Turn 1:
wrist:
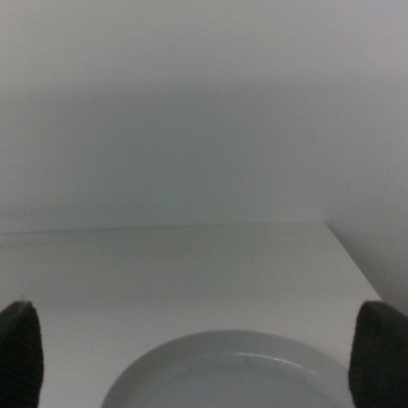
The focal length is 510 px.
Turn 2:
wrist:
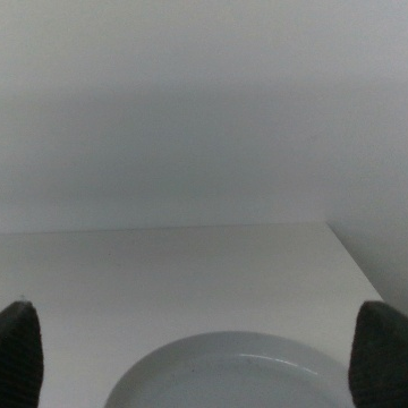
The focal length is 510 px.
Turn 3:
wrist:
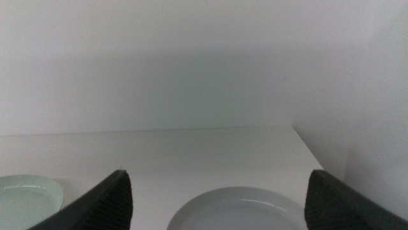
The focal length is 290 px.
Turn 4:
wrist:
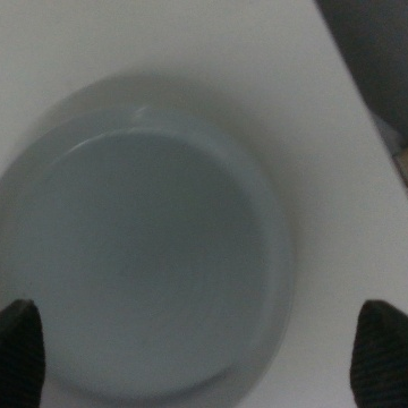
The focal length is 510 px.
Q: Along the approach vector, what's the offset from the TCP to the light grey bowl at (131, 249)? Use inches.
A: 6.7 inches
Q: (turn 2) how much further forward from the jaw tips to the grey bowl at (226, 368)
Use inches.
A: 9.0 inches
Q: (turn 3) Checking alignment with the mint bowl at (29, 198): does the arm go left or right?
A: left
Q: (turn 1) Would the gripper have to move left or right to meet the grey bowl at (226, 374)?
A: right
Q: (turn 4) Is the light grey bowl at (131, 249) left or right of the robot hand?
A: left
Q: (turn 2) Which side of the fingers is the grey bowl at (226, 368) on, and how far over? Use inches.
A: right 1.5 inches
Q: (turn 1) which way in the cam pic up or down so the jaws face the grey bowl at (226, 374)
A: down
